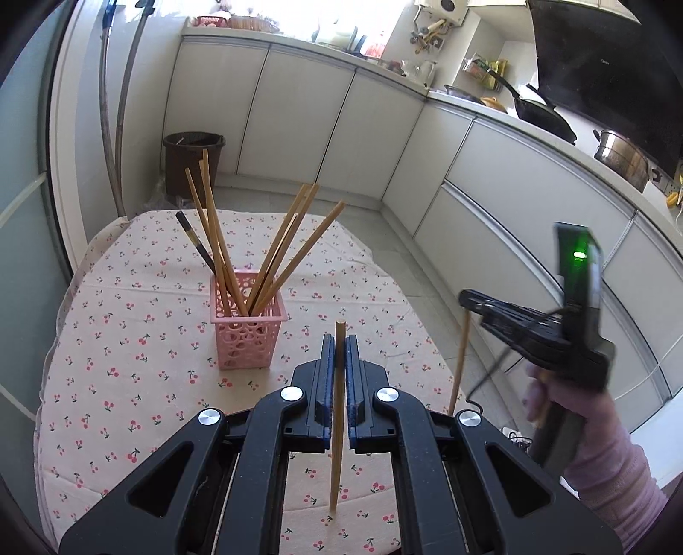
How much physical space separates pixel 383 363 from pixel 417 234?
2.976ft

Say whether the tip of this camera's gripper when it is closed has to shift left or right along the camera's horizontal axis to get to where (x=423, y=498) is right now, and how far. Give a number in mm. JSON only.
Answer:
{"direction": "right", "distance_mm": 17}

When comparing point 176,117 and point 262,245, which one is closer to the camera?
point 262,245

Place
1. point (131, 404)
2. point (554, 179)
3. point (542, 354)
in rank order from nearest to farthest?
1. point (542, 354)
2. point (131, 404)
3. point (554, 179)

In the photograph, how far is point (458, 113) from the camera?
889mm

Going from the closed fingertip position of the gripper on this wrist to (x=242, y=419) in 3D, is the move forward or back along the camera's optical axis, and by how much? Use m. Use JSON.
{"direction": "back", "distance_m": 0.063}

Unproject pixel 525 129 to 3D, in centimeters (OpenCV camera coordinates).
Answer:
(60.3, -48.7, 60.0)

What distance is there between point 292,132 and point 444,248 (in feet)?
2.760

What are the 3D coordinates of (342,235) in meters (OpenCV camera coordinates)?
(0.002, -0.101, 0.608)

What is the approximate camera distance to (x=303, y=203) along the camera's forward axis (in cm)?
29.1

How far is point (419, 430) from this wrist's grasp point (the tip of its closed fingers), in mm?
74

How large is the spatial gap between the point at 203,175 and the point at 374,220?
1.265 m

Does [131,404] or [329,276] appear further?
[329,276]

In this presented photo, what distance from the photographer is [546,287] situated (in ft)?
1.947

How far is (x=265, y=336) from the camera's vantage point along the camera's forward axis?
0.269 m

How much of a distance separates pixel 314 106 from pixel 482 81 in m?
1.137

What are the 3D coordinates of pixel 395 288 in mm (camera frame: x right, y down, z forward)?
(111, 21, 537)

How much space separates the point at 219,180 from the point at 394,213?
0.910 metres

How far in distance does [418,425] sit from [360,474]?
0.255 m

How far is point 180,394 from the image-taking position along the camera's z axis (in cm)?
23.9

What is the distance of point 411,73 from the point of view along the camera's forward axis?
1.214 m

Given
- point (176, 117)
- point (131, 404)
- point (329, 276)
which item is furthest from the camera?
point (176, 117)

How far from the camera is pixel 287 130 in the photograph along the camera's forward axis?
1.043 m

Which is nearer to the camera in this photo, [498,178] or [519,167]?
[519,167]

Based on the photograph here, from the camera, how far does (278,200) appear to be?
1232mm

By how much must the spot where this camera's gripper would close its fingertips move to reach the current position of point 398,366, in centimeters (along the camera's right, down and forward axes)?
(8.7, 10.0, 25.1)

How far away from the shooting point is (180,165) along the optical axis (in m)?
0.764
